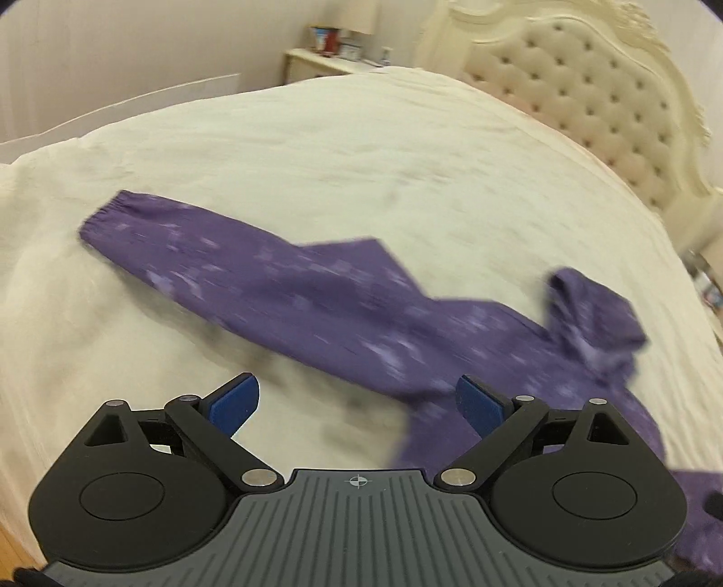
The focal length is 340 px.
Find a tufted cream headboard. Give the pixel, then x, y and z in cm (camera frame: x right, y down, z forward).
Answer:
(588,100), at (103.0, -93.0, 102.7)

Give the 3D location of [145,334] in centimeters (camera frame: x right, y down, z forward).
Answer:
(-16.4, 2.1, 22.5)

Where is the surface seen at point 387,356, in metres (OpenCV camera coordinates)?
(0.024, 0.039, 0.268)

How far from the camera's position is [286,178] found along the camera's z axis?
15.67 inches

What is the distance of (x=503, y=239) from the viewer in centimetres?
50.8

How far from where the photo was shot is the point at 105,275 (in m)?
0.233

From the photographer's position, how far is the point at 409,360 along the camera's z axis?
0.272 metres

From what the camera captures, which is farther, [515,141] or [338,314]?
[515,141]

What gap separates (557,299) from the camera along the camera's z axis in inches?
16.69

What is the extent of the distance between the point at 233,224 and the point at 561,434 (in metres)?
0.309

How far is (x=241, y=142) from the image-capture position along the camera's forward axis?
413 millimetres

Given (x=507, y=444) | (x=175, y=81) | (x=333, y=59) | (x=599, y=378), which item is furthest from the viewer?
(x=333, y=59)

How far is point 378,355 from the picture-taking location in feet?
0.871

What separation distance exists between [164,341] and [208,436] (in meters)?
0.190

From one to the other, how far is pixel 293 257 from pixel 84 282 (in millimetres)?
194

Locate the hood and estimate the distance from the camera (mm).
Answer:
[592,316], 475 mm

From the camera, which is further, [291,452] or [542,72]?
[542,72]

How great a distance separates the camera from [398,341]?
0.917 ft

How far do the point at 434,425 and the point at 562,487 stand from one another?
218mm
